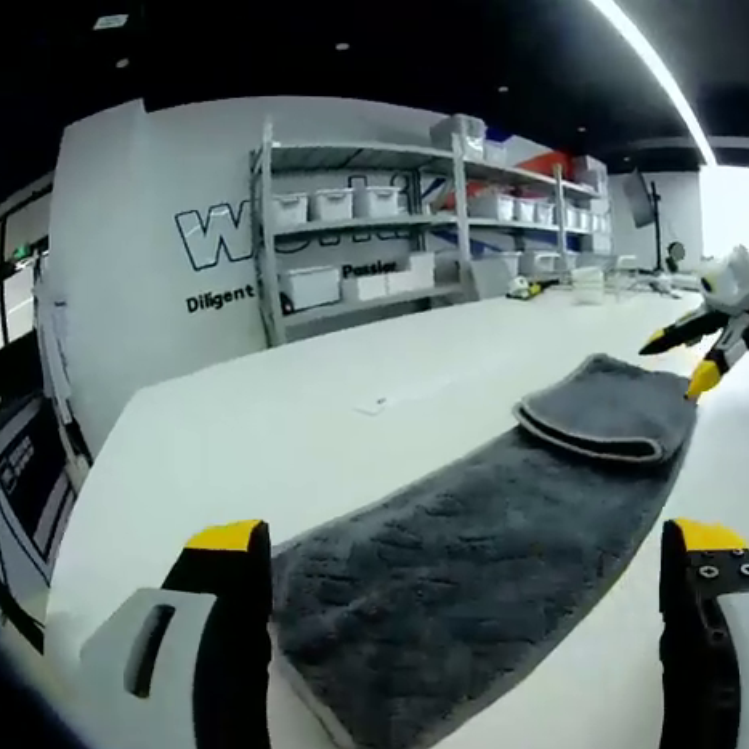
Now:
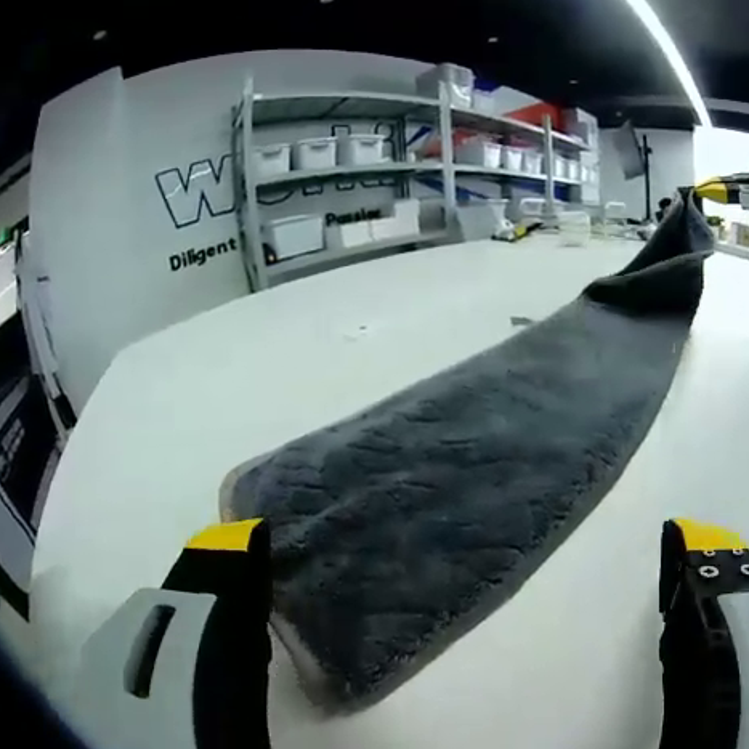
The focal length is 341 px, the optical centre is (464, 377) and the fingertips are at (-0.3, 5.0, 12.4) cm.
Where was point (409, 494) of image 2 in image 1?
[431, 590]
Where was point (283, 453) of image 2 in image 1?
[308, 542]
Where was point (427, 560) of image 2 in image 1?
[448, 652]
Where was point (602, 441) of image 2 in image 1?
[612, 536]
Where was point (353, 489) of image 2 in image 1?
[378, 583]
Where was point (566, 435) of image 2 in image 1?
[579, 531]
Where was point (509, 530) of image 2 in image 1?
[523, 626]
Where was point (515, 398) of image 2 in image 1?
[531, 491]
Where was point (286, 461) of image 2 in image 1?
[312, 552]
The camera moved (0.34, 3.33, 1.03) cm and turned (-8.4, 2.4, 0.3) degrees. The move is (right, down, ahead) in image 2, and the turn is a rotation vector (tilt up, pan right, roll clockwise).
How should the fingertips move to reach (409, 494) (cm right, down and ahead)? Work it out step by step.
In image 1: (431, 590)
Lens distortion: too large to triangulate
Depth by eye ~ 16.6 cm
Right of the camera ~ -2.8 cm
Down from the camera ~ 6.0 cm
Offset = (right, down, depth) - fingertips = (-2.8, 6.0, 16.6) - (-0.3, 5.0, 12.4) = (-2.5, 1.0, 4.2) cm
Between the fingers? no
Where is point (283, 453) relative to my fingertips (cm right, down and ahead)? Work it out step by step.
In image 1: (308, 542)
Lens distortion: too large to triangulate
Depth by eye ~ 19.6 cm
Right of the camera ~ -11.8 cm
Down from the camera ~ 4.9 cm
Offset = (right, down, depth) - fingertips = (-11.8, 4.9, 19.6) - (-0.3, 5.0, 12.4) = (-11.5, -0.1, 7.2) cm
Between the fingers? no
